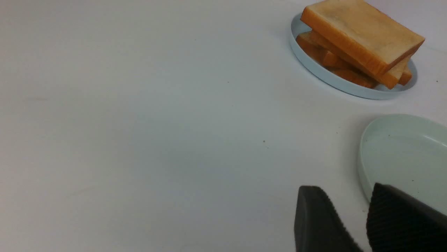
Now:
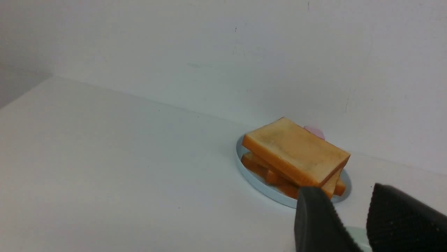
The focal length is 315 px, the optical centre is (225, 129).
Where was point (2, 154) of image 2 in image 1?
[47, 14]
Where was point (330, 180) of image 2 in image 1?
[398, 64]
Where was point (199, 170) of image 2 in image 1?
[250, 48]
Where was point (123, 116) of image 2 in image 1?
out of view
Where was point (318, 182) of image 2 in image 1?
[387, 63]
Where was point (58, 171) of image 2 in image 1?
[105, 35]
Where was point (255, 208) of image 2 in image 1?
[309, 90]
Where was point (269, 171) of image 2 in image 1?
[328, 52]
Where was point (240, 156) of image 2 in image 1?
[295, 37]
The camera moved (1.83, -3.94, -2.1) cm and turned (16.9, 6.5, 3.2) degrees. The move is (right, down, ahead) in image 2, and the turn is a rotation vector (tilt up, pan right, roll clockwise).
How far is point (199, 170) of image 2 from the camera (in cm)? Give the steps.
In image 1: (250, 48)
Lens distortion: small
With the camera's turn undone = (250, 48) rotated by (-16.9, -6.5, -3.2) degrees = (212, 143)
Shift in y = 143 − 170 = -27 px
Pixels from centre = 143 − 129 = 14 px
Depth = (focal length × move down − pixels from centre × move ahead) ÷ shift = (315 × (-3.94) − 14 × (-2.1)) ÷ (-27) = (-1241.1 − (-29.4)) ÷ (-27) = -1211.7 ÷ (-27) = 44.9 cm
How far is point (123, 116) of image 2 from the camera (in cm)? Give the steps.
In image 1: out of view, so can't triangulate
Estimated depth ≈ 51.0 cm
